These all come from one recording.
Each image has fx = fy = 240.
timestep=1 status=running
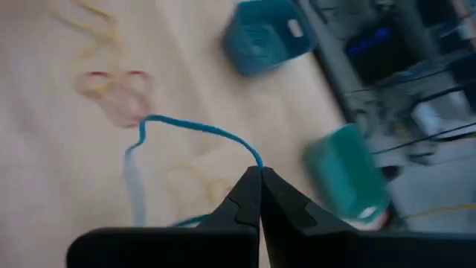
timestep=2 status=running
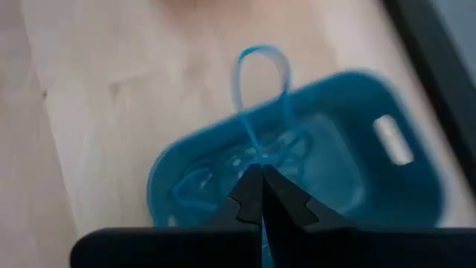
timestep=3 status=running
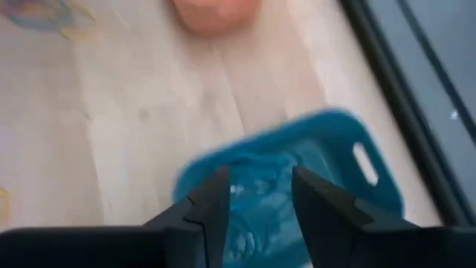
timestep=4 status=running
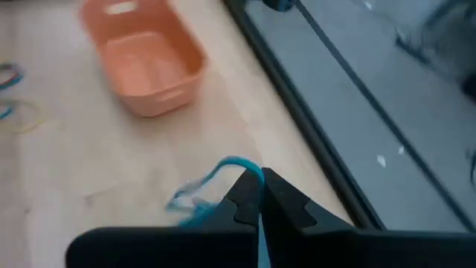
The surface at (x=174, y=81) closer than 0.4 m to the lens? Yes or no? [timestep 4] yes
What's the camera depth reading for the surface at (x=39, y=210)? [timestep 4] about 0.220 m
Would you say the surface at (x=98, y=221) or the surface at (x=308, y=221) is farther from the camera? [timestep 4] the surface at (x=98, y=221)
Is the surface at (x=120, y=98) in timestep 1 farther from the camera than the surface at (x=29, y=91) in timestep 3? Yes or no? yes
